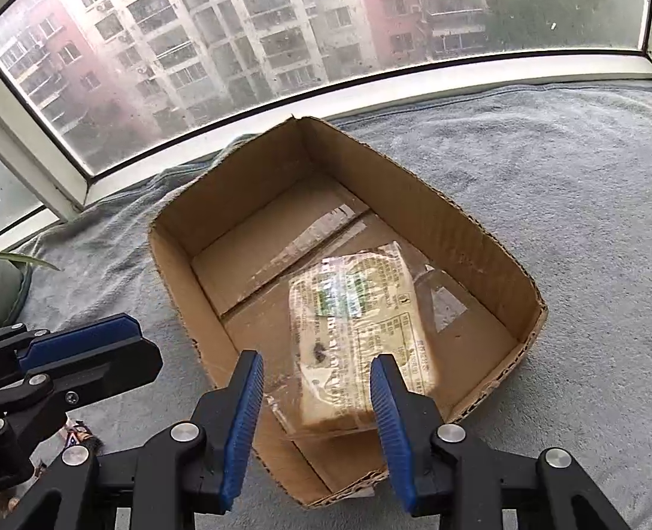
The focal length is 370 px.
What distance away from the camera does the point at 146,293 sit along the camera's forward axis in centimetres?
32.1

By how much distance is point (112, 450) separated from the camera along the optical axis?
0.241m

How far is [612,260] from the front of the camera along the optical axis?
22.0cm

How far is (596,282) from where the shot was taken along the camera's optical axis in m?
0.216

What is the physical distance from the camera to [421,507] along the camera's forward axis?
64 millimetres

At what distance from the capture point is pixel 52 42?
26.5 centimetres

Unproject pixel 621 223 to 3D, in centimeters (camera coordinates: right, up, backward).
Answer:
(24.5, 3.5, -23.2)

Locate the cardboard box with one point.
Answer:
(496, 250)

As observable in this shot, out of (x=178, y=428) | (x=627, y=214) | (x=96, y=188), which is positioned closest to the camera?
(x=178, y=428)

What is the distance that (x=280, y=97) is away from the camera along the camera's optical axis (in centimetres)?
38.9

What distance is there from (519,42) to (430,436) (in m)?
0.446

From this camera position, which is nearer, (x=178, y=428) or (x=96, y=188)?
(x=178, y=428)

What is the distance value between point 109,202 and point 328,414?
1.292 ft

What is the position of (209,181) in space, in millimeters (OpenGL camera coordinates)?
(-97, 71, -293)

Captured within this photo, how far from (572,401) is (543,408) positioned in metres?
0.021

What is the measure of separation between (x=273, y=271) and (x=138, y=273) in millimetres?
156

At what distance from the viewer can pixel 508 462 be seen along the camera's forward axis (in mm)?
71

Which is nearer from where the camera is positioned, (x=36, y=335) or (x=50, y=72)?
(x=36, y=335)

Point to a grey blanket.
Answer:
(639, 280)
